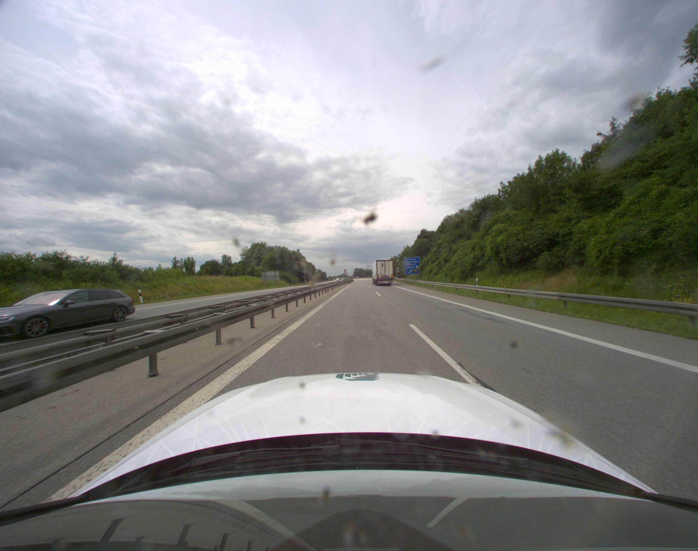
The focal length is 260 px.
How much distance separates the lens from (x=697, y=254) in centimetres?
1148

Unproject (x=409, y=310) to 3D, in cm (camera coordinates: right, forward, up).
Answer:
(250, 1166, -159)

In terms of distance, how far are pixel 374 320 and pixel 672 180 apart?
1709 cm

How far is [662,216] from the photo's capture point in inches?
455

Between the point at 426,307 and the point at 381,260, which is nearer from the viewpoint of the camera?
the point at 426,307

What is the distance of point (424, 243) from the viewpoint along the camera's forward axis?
5986 centimetres

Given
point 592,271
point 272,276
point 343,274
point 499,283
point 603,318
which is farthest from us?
point 343,274

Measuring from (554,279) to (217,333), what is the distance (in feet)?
66.2

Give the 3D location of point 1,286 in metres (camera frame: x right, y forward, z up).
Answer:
(-22.00, 16.31, -0.75)

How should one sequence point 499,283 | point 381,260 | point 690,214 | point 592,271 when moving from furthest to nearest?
point 381,260, point 499,283, point 592,271, point 690,214

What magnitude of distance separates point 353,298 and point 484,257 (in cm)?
1862

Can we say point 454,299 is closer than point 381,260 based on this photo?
Yes

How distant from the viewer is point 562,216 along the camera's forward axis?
17985mm

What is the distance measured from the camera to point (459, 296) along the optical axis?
18276 mm

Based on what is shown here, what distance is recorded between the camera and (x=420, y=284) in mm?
34254

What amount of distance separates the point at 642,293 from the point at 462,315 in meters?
8.10

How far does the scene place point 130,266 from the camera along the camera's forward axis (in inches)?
1043

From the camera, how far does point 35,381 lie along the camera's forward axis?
2474mm

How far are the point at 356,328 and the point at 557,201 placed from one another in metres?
22.7

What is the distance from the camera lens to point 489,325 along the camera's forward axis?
793 cm

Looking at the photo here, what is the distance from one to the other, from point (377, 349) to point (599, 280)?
14812 mm

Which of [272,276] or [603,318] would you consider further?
[272,276]

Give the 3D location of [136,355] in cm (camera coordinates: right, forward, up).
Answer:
(-293, 352, -108)
